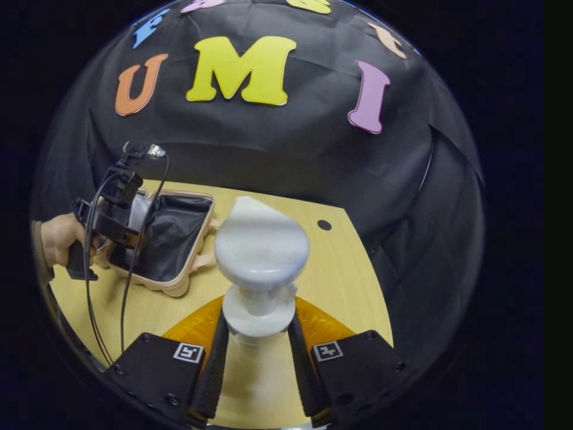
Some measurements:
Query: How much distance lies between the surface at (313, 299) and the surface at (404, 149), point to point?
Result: About 0.765 meters
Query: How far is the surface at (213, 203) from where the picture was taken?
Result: About 0.533 meters
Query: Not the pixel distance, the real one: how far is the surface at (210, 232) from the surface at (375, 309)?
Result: About 0.530 meters
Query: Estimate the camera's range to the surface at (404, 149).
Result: About 0.701 meters
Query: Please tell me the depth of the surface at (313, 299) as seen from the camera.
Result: About 0.431 meters
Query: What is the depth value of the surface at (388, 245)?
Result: About 1.022 meters
